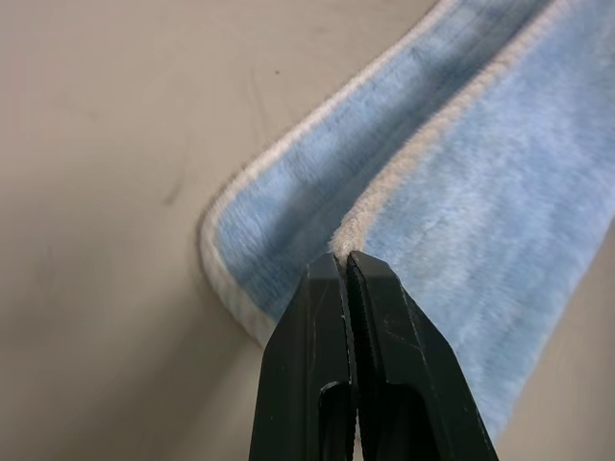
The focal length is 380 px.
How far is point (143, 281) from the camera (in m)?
0.13
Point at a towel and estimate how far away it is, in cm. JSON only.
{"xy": [457, 163], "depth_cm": 13.6}
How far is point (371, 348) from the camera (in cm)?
6.4
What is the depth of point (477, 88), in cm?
14.8
